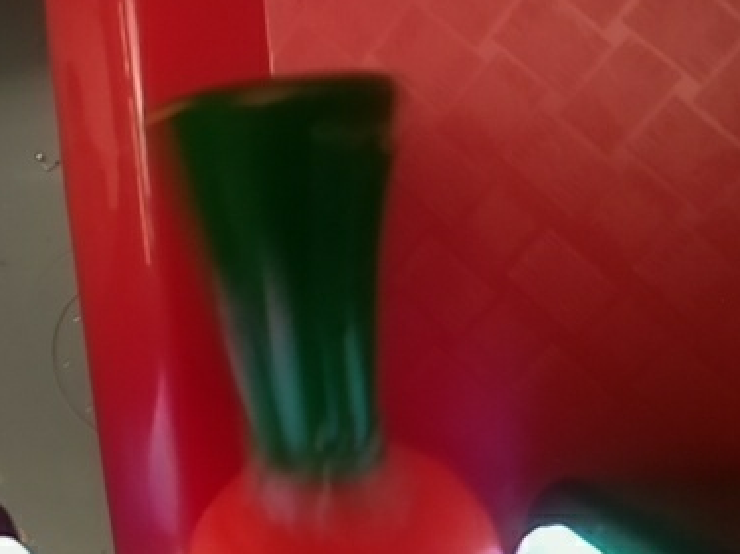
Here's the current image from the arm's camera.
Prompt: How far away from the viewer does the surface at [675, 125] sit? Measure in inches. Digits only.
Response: 3

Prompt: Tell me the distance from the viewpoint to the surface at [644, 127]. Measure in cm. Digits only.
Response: 7

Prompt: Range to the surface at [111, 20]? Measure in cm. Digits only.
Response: 6

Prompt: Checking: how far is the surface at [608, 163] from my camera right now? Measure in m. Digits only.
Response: 0.07

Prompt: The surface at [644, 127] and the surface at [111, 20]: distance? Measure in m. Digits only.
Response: 0.05

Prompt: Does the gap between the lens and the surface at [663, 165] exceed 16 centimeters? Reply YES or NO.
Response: NO

